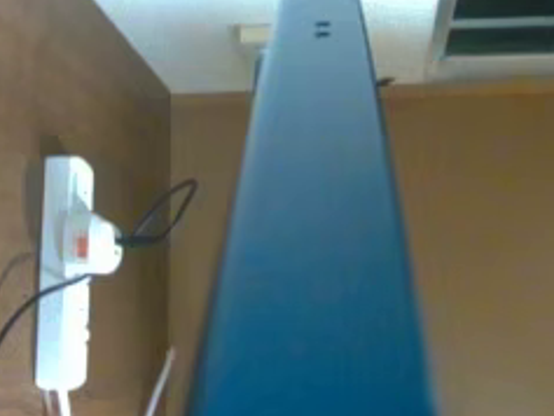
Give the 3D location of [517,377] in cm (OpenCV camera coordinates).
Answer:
(31.9, 22.4, 97.5)

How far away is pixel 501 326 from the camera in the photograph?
0.992 metres

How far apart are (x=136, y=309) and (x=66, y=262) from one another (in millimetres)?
280

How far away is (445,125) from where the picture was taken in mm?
1065

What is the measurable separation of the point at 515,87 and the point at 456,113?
0.090m

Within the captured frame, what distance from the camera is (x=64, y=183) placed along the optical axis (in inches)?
27.19

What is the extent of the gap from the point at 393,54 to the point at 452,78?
156 mm

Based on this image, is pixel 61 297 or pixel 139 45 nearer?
pixel 61 297

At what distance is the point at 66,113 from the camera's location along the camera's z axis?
748 mm

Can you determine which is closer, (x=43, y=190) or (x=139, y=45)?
(x=43, y=190)

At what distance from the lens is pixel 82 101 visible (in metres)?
0.789

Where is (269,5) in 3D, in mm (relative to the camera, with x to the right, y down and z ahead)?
(-6, -215, 829)

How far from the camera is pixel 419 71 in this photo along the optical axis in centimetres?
101.9

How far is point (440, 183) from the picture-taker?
104.7cm

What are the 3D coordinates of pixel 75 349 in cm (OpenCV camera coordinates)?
(-17.8, 12.6, 68.0)

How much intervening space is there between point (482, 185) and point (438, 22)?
263 mm

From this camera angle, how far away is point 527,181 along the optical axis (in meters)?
1.031

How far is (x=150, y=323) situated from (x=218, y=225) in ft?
0.614

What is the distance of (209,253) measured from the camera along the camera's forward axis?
109.7cm

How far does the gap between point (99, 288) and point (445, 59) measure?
22.60 inches
